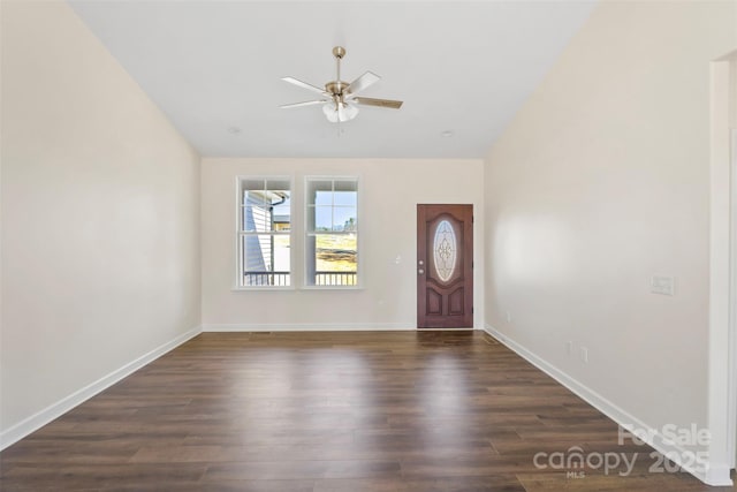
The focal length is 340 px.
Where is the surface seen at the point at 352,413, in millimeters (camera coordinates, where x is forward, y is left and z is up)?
(2766, 126, -1351)

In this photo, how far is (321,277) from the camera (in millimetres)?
5781

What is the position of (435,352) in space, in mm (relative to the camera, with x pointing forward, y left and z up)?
(4430, -873, -1373)

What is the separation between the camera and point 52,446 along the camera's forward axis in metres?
2.32

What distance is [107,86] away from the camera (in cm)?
334

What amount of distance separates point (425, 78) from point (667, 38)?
2096mm

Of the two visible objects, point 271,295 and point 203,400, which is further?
point 271,295

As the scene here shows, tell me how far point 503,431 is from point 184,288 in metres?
4.49

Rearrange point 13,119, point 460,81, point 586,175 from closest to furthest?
point 13,119 < point 586,175 < point 460,81

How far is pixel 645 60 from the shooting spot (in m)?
2.37

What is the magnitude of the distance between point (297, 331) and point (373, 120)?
11.3 ft

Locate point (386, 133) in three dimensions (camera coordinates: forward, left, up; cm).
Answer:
(483, -25, 160)

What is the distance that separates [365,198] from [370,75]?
3.11 m

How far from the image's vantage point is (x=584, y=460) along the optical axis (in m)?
2.17

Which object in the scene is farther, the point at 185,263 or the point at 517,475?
the point at 185,263

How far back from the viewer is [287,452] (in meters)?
2.25

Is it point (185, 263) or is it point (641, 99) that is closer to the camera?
point (641, 99)

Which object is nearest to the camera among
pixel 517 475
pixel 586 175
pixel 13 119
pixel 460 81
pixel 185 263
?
pixel 517 475

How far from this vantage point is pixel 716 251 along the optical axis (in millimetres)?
1932

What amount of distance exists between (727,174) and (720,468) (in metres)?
1.67

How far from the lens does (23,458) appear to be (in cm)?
219

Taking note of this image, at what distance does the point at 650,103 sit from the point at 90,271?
4.70 metres

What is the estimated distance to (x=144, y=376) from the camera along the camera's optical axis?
362 cm
